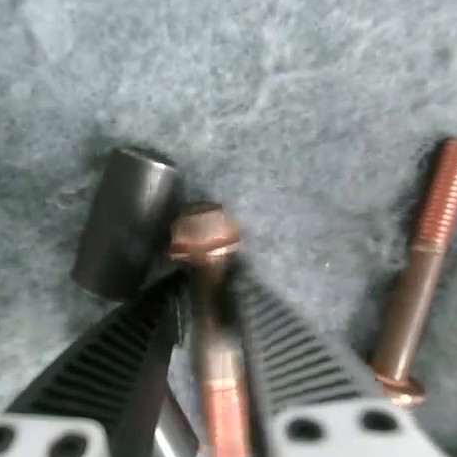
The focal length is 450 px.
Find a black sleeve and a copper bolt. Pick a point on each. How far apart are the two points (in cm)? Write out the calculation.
Black sleeve: at (127, 223), depth ≈ 10.3 cm
Copper bolt: at (206, 243), depth ≈ 10.5 cm
Offset in the image plane ≈ 1.9 cm
Depth offset = 10.5 − 10.3 = 0.2 cm
Total distance = √(offset in the image plane² + depth offset²) = √(1.9² + 0.2²) = 1.9 cm
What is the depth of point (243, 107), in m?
0.111
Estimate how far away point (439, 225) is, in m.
0.113
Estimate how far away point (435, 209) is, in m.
0.113
